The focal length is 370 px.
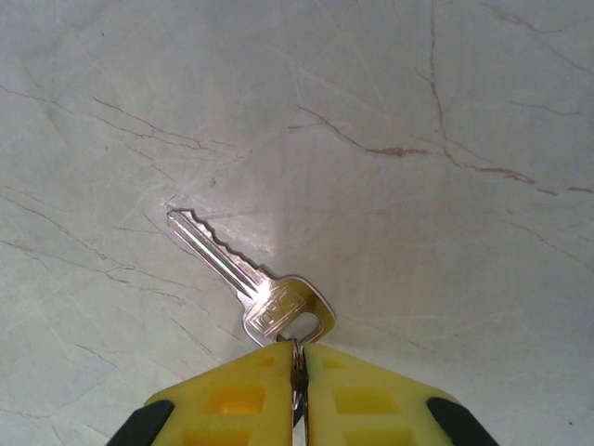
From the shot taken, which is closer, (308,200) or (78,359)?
(308,200)

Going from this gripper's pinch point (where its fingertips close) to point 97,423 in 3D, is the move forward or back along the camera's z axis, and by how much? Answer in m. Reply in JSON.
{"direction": "forward", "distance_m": 0.045}

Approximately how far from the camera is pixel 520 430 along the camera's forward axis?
97 millimetres

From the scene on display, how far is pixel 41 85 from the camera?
0.09m

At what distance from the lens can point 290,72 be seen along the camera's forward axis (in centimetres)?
7.9

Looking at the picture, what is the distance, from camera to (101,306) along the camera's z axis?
0.12 metres

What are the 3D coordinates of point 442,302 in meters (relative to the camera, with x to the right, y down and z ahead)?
(0.037, 0.019, 0.089)

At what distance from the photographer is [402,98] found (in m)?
0.08

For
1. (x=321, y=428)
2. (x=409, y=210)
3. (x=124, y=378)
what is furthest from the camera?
(x=124, y=378)

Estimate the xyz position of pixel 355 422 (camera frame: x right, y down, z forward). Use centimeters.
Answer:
(1.0, 3.2, 5.9)

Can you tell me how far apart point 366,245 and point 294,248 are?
0.059ft

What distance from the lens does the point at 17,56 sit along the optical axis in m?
0.09

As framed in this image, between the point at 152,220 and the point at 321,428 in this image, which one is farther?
the point at 152,220

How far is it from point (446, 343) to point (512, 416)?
1.10 inches

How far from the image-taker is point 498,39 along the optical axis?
2.69 inches

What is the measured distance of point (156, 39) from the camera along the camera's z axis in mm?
83

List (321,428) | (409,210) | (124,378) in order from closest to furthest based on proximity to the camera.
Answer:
(321,428), (409,210), (124,378)

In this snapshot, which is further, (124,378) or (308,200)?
(124,378)

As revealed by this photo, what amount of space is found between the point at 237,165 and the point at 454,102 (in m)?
0.05

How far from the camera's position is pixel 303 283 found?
0.10 m

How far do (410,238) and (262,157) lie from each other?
0.04 metres

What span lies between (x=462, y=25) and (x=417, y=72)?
0.037 feet

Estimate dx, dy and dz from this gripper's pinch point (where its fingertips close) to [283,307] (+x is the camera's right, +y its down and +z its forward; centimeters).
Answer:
(-0.4, -1.2, 0.7)

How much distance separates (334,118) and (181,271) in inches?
2.36

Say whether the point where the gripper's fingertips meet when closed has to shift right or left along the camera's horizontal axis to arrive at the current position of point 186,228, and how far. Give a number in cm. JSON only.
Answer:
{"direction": "left", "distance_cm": 3.0}

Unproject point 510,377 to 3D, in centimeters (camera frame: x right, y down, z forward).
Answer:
(5.5, 3.9, 9.2)

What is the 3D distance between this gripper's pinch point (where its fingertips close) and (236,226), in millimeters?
38
